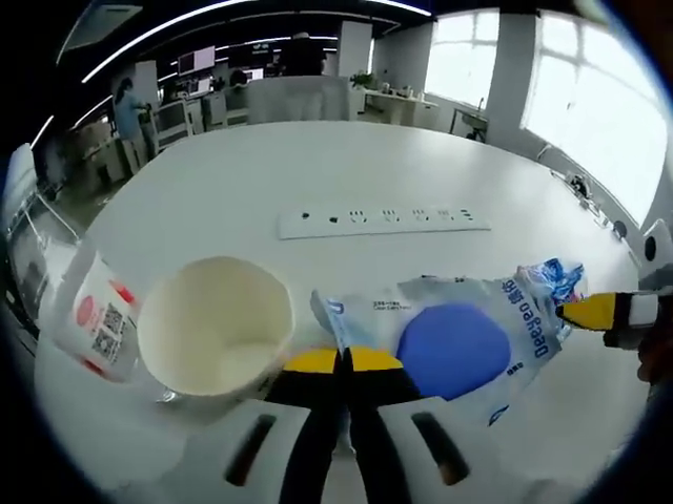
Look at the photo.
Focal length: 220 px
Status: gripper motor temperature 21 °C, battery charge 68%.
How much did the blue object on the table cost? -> I can't tell from the photo.
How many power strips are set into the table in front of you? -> There is one power strip.
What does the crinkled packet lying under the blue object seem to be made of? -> Thin plastic film
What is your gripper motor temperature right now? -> 21 °C
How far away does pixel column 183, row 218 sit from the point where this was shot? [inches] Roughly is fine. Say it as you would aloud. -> Ten inches.
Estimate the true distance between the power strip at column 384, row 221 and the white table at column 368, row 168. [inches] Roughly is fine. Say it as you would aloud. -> Six inches.
